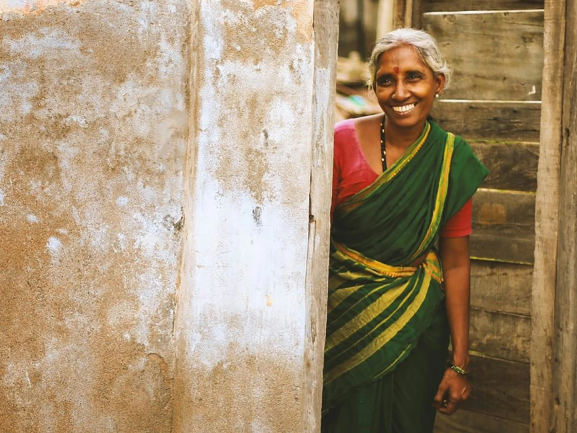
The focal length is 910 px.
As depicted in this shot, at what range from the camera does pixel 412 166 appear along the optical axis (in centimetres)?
351

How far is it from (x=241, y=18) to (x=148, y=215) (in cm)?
62

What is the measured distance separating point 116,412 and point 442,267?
1558 mm

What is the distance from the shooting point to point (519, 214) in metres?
4.31

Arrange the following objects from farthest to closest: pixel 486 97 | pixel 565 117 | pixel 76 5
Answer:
pixel 486 97 → pixel 565 117 → pixel 76 5

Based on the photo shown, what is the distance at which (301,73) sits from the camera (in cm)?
268

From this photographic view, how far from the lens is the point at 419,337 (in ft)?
11.7

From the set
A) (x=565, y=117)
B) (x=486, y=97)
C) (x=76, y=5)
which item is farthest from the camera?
(x=486, y=97)

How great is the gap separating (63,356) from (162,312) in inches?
12.6

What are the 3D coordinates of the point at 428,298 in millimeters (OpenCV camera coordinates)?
(532, 316, 3581)

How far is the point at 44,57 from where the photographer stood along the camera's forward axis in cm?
258

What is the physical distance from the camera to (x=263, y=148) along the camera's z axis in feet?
8.73

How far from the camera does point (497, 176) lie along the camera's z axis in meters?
4.38

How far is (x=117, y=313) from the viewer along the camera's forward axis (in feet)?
8.69

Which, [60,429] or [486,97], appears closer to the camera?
[60,429]

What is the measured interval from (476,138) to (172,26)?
85.4 inches

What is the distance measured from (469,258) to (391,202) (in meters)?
0.62

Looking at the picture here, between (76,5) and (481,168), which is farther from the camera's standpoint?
(481,168)

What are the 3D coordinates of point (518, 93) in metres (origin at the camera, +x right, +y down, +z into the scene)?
(1.03, -0.55, 4.32)

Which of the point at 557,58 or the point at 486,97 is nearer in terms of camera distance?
the point at 557,58

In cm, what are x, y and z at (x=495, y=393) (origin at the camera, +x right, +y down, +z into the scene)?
(95, 82, 433)

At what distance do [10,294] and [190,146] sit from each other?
677 millimetres

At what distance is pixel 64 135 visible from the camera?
2600 millimetres
